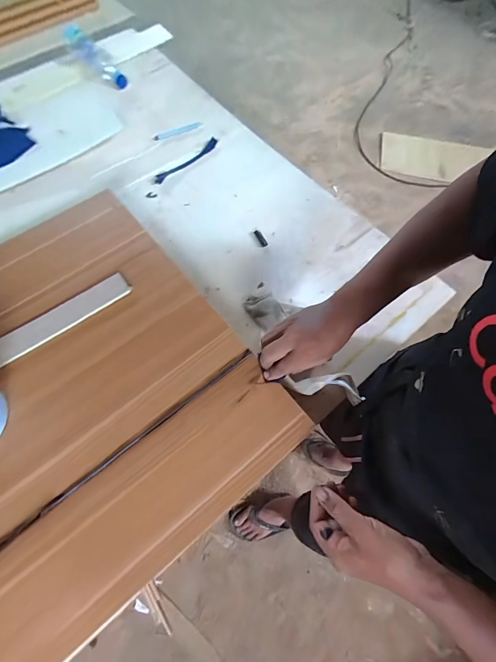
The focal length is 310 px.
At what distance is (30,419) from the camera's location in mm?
473

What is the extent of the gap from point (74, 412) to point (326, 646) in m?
1.396

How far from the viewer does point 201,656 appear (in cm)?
112.4

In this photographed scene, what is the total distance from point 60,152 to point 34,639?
96.9 centimetres

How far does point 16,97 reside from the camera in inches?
39.93

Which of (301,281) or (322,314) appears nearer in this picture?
(322,314)

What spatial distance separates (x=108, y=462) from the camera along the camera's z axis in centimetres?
45.2

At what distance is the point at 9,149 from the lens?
2.827ft

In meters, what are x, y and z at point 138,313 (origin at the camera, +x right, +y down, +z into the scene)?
(-0.191, -0.031, 0.551)

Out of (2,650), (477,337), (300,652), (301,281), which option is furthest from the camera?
(300,652)

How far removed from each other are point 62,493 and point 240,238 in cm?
59.0

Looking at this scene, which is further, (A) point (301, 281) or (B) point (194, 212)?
(B) point (194, 212)

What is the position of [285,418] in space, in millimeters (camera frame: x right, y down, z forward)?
(57, 133, 478)

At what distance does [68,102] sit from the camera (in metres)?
0.983

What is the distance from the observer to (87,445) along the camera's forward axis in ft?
1.516

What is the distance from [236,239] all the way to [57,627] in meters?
0.707

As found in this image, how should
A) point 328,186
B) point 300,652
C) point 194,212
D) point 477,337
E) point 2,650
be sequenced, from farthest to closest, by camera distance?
point 328,186, point 300,652, point 194,212, point 2,650, point 477,337

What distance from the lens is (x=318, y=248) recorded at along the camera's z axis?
727 millimetres

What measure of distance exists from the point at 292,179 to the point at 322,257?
0.821ft

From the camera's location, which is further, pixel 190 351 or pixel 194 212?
pixel 194 212

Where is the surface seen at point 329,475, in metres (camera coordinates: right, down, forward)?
(0.363, 0.643, 1.405)

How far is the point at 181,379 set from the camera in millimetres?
501

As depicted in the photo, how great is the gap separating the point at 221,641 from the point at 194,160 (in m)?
1.625
